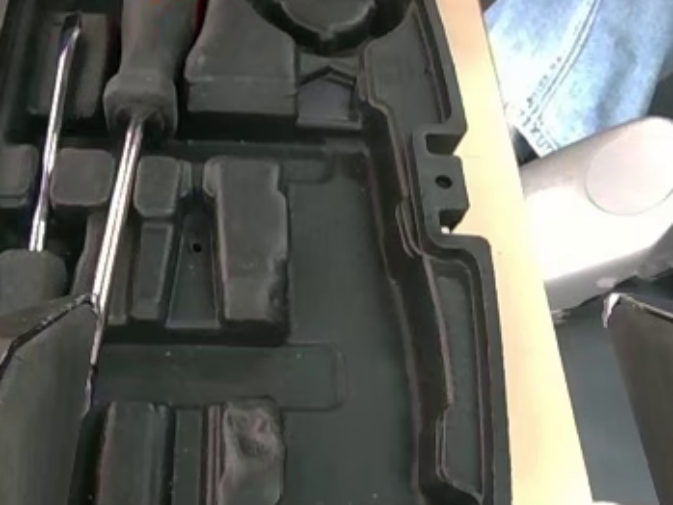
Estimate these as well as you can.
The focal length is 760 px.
Along the viewing direction, how far away is the spot at pixel [652, 124]? (in centimeters) Reply in plain English.

Maybe 41.4 cm.

Along the viewing direction, how far away is the spot at pixel [627, 372]? (in centimeters) Reply in plain English.

Maybe 10.1 cm.

Along the viewing direction, how far away is the spot at pixel [394, 276]? (in centimeters) Reply in plain English.

Maybe 21.9 cm.

Along the viewing direction, how far away is the spot at pixel [155, 504]? (in centimeters) Reply in plain English.

Maybe 17.0 cm.

Along the viewing direction, how far away is the spot at pixel [145, 41]? (in centimeters) Reply in plain English.

Maybe 23.3 cm.

Along the viewing direction, how far away is the spot at pixel [591, 272]? (in centimeters) Reply in plain English.

Maybe 43.5 cm.

